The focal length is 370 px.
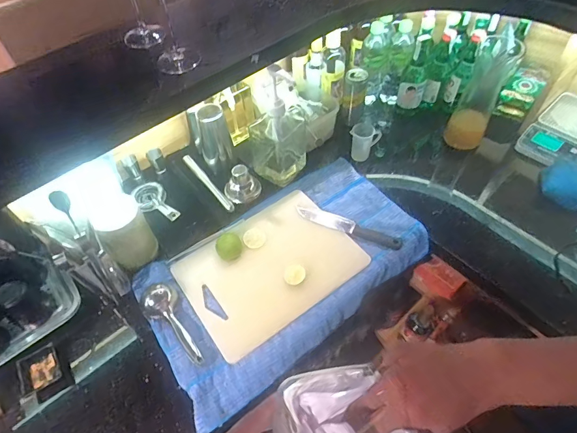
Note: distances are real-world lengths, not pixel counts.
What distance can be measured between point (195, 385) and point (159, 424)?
8.3 centimetres

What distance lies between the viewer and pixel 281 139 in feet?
2.808

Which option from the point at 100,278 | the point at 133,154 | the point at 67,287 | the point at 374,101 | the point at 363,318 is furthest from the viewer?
the point at 363,318

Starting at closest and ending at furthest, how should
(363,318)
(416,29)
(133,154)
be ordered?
(133,154) < (416,29) < (363,318)

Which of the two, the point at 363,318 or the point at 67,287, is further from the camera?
the point at 363,318

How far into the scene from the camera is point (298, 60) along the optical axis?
1041mm

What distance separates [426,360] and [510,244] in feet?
3.069

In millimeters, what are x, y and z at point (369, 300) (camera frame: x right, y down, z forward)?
(287, 302, 1341)

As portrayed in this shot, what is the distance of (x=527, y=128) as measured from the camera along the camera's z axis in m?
0.990

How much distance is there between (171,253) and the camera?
80.0cm

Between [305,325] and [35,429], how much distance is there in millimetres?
494

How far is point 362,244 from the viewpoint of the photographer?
2.628 feet

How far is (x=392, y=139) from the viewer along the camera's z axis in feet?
3.946

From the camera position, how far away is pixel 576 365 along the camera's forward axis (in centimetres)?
34.7

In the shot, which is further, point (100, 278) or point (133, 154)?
point (133, 154)

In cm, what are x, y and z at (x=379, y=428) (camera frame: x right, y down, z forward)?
(7.4, 17.5, 31.0)

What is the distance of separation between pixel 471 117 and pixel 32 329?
114.6 cm

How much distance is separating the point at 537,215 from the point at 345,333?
0.722 meters

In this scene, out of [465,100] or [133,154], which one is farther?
[465,100]

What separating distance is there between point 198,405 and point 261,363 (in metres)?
0.125

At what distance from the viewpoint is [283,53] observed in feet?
2.441

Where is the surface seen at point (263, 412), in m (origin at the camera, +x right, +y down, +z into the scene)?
(-0.022, 0.168, 0.317)

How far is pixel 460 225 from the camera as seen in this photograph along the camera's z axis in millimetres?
1187
